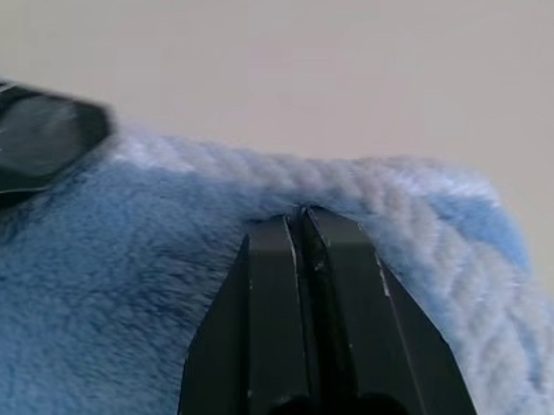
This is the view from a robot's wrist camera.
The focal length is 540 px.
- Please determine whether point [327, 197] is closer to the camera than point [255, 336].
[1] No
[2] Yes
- 1
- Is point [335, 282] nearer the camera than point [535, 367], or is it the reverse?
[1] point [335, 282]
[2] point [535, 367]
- 1
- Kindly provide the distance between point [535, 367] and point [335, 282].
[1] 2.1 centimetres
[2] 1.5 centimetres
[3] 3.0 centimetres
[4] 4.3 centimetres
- 4
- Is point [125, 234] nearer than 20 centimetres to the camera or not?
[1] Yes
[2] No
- 1
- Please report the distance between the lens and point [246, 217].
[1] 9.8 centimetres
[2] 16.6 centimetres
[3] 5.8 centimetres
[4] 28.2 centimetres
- 1
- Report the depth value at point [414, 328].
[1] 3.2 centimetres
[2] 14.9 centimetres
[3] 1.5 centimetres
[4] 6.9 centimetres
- 4
